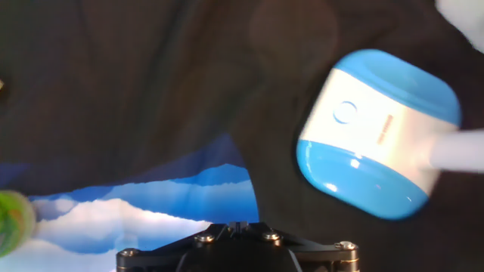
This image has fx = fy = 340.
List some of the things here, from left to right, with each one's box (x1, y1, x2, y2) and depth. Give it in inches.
green ball: [0, 191, 36, 257]; 13.4 in
white object: [430, 130, 484, 173]; 12.0 in

